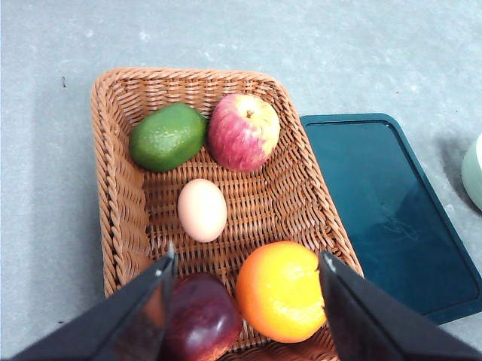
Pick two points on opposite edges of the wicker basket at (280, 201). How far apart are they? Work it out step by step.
True size ~ 19.7 cm
Opposite edges: (98, 186), (318, 170)
Size in pixels = sqrt((318 - 98)**2 + (186 - 170)**2) = 221 px
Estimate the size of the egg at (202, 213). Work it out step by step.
True size ~ 5.7 cm
Opposite edges: (202, 179), (202, 241)
Size in pixels = 241 - 179 = 62 px
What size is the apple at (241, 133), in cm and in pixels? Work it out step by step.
True size ~ 7.7 cm
Opposite edges: (225, 167), (259, 98)
Size in pixels = sqrt((259 - 225)**2 + (167 - 98)**2) = 77 px
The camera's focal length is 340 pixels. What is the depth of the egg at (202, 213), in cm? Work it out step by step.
Distance from the camera = focal length * true size / size in pixels = 340 * 5.7 / 62 = 31.3 cm
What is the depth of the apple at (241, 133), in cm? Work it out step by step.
Distance from the camera = focal length * true size / size in pixels = 340 * 7.7 / 77 = 34.0 cm
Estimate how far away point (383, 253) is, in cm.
38.1
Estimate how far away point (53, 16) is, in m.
0.430
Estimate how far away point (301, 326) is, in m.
0.255
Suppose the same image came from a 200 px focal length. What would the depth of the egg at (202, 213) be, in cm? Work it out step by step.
Distance from the camera = focal length * true size / size in pixels = 200 * 5.7 / 62 = 18.4 cm
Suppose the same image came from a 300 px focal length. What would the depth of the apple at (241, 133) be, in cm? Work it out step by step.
Distance from the camera = focal length * true size / size in pixels = 300 * 7.7 / 77 = 30.0 cm
